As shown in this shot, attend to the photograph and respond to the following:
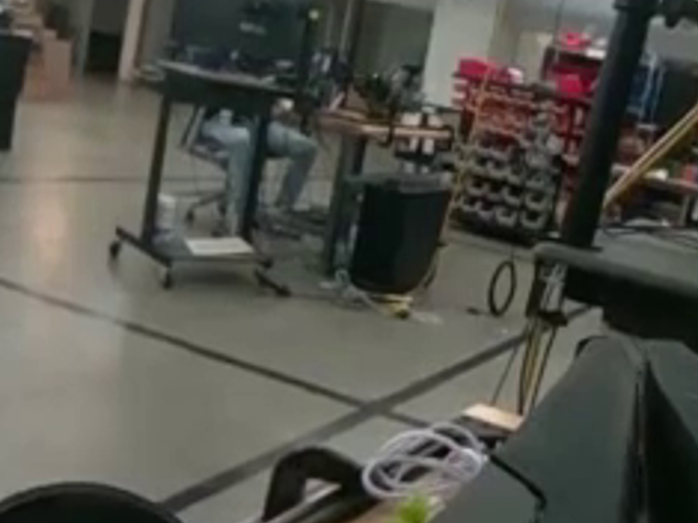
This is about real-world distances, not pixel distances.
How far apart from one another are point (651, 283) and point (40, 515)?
3.071 feet

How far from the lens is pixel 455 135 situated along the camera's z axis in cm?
479.2

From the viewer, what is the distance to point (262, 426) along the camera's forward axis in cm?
266.7

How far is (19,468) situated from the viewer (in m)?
2.374

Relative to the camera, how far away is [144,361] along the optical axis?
3.029 m

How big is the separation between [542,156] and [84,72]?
266.3 centimetres

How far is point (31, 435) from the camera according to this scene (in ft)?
8.330

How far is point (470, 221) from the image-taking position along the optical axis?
4.901 meters

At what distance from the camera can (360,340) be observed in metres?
3.390

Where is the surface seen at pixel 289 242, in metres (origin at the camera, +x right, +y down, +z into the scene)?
(-0.235, -0.089, 4.337)

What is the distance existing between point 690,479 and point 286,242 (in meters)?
4.273

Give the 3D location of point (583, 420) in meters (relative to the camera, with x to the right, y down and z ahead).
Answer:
(0.020, 0.014, 0.081)

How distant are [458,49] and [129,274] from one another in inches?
89.44

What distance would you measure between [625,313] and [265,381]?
1.915 meters

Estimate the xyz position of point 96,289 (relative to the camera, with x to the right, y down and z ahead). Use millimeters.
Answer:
(-840, 91, 3574)

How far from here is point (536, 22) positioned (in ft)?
16.333

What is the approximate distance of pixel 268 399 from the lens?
2.839 m
